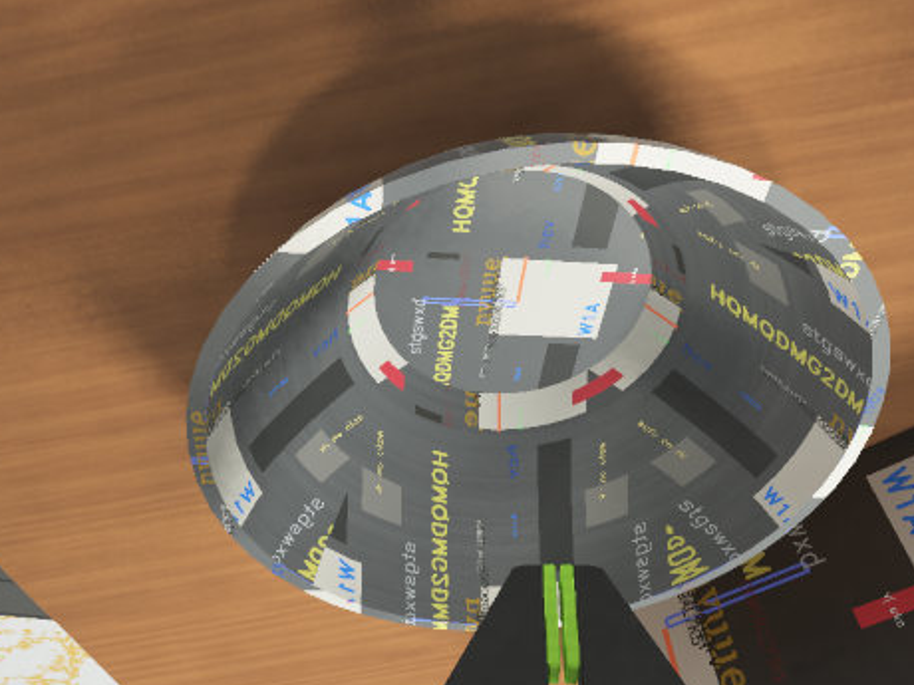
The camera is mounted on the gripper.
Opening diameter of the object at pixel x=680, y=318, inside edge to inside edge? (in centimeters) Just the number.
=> 11
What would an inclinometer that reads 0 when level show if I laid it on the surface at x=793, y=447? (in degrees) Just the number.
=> 64
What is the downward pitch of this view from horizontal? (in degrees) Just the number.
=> 49
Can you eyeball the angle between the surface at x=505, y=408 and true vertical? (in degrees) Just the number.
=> 37
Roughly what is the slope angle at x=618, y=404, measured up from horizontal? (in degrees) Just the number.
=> 55
